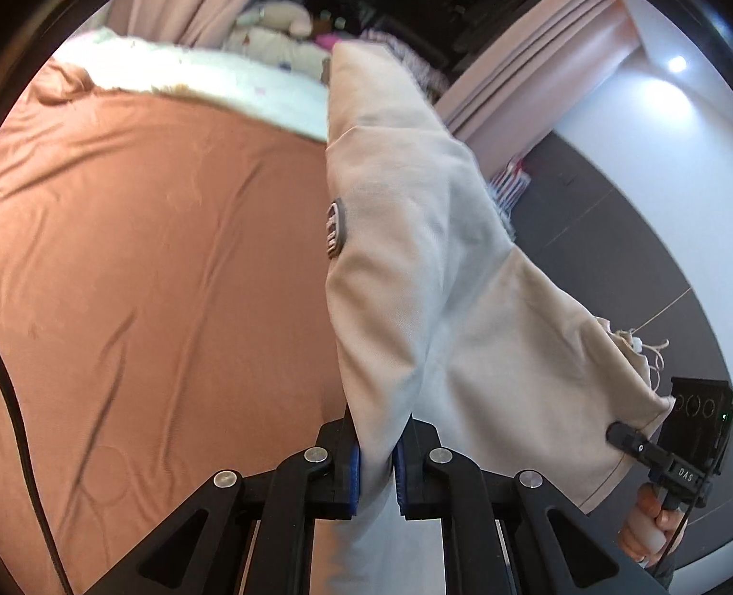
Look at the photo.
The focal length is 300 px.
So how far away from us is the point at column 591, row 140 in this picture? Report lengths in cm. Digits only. 131.5
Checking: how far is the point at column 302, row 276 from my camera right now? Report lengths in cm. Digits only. 39.5
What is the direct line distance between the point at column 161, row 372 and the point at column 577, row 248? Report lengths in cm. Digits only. 188.4
